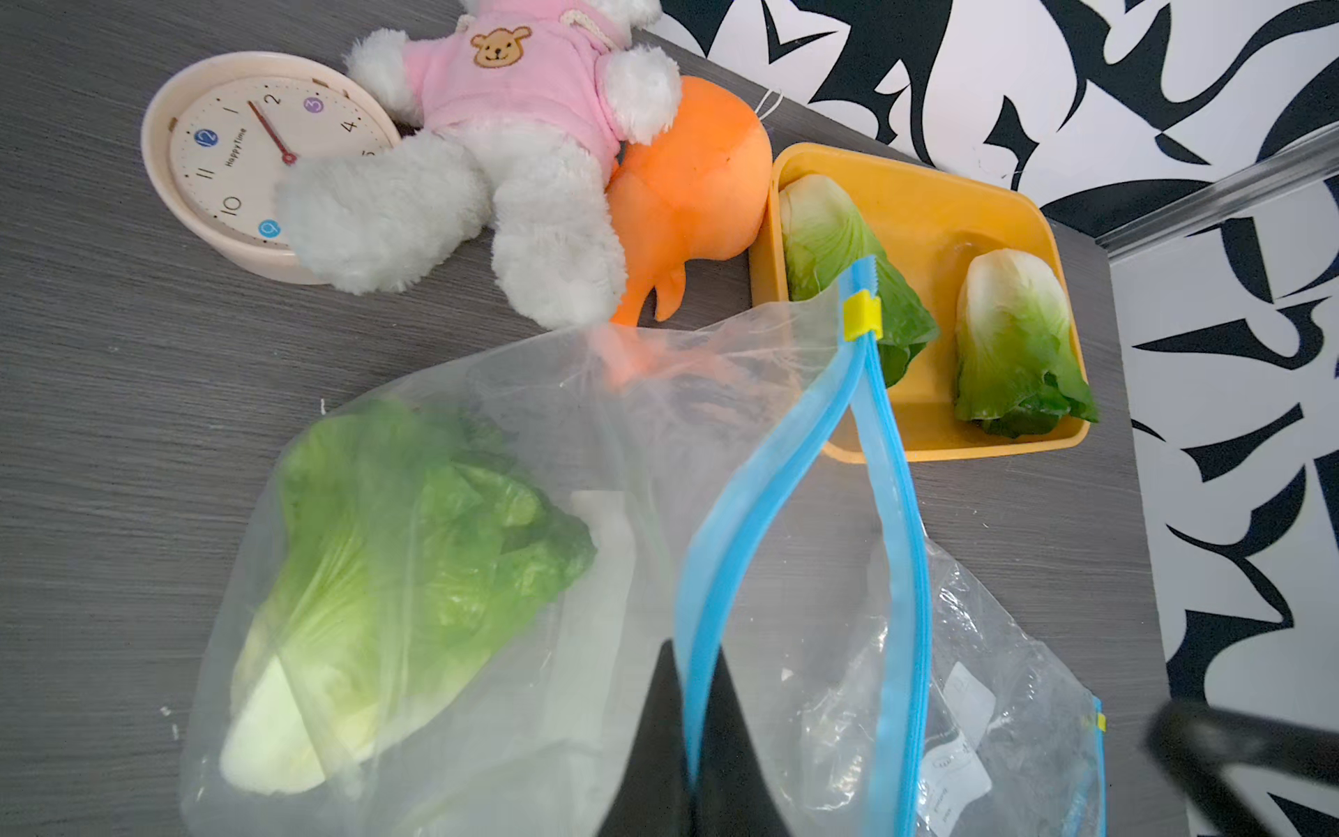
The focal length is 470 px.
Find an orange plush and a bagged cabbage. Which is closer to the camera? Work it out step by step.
Orange plush: at (685, 193), depth ≈ 31.1 cm
Bagged cabbage: at (1020, 376), depth ≈ 40.4 cm
Comparison: 31.1 < 40.4
Answer: orange plush
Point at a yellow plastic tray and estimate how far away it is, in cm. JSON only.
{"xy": [941, 219], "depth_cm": 48.6}
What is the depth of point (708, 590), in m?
0.078
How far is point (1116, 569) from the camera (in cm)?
53.3
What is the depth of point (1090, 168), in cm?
57.5
